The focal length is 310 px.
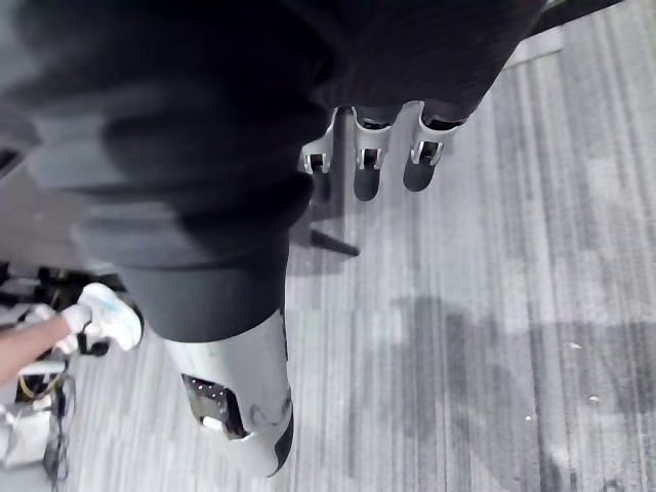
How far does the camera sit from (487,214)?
59.1cm

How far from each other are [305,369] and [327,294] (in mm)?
182

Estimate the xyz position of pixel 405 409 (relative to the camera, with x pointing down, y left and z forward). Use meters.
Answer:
(0.288, -0.159, 0.591)

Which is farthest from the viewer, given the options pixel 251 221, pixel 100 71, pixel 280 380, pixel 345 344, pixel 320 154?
pixel 345 344

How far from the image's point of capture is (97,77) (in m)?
0.038

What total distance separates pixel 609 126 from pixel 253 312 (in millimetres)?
707

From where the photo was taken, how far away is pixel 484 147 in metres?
0.620

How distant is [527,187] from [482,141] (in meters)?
0.131

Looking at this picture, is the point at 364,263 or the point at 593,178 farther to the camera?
the point at 364,263

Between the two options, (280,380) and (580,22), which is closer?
(280,380)

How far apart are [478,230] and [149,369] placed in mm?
1091

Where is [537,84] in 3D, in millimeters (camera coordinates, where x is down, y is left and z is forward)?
(-332, -412, 591)

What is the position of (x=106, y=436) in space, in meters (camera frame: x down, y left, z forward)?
(0.631, 0.763, 1.090)

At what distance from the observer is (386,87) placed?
6.4 centimetres

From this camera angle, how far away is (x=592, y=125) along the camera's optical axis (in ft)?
1.733

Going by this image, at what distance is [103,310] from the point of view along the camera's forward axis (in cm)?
107.7

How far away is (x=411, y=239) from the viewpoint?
26.16 inches

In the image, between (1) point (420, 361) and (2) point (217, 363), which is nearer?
(2) point (217, 363)

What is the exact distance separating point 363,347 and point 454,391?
19.0 centimetres

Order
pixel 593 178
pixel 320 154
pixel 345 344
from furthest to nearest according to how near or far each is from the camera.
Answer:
pixel 345 344
pixel 593 178
pixel 320 154

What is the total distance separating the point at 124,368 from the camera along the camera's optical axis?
1137mm

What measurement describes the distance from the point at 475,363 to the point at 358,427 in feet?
0.870

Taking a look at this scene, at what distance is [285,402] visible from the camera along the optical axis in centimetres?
10.1
